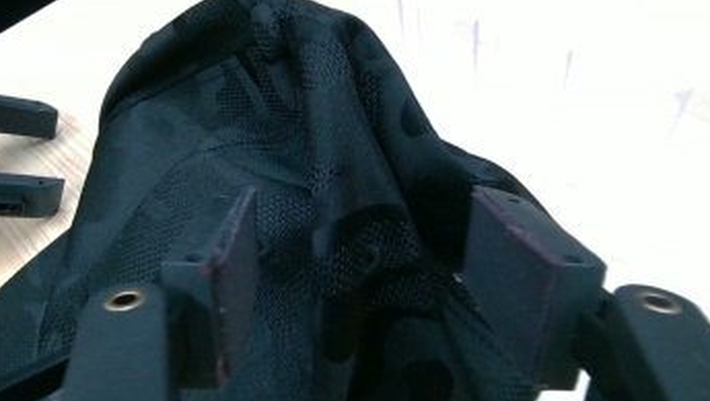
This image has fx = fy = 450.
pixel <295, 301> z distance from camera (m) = 0.13
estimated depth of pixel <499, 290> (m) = 0.09
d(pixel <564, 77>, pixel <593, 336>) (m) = 0.21
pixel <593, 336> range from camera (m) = 0.07
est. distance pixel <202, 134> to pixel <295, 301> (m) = 0.08
